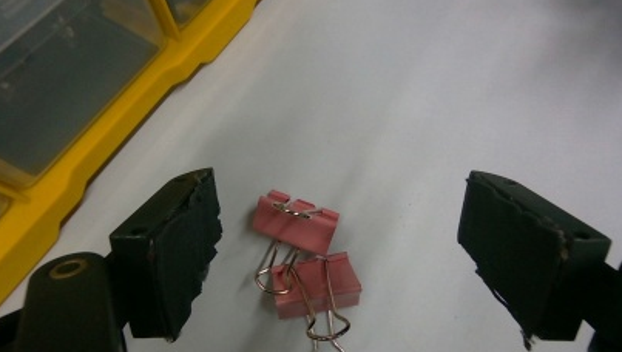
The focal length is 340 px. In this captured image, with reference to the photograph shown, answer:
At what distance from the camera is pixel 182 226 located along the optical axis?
0.076 meters

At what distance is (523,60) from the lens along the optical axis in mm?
242

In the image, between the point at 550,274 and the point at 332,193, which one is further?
the point at 332,193

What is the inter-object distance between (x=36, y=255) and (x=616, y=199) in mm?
333

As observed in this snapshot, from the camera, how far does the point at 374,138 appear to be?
0.701 feet

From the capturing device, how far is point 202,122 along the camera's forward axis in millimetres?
213

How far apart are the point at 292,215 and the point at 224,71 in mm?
119

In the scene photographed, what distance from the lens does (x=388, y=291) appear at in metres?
0.179

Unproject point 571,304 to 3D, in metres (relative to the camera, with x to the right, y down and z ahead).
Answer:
(0.054, 0.026, 0.068)

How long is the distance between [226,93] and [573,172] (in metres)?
0.227

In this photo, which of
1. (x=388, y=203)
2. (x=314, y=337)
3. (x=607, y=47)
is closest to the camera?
(x=314, y=337)

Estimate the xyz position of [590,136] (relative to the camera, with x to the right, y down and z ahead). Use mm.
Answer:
(183, -26, 220)

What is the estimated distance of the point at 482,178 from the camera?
91mm

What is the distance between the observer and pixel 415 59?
23.9 cm

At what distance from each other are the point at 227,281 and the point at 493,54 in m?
0.237

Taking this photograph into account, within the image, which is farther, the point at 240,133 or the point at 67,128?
the point at 240,133

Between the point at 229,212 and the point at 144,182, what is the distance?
0.178 feet

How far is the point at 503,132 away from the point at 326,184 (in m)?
0.123

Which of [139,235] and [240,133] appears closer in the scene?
[139,235]

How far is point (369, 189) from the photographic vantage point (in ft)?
0.657

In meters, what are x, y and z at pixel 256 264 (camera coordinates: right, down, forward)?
(-0.029, 0.048, 0.181)

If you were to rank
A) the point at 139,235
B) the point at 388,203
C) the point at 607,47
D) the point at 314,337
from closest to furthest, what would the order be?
the point at 139,235
the point at 314,337
the point at 388,203
the point at 607,47

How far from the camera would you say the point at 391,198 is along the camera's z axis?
0.199 m
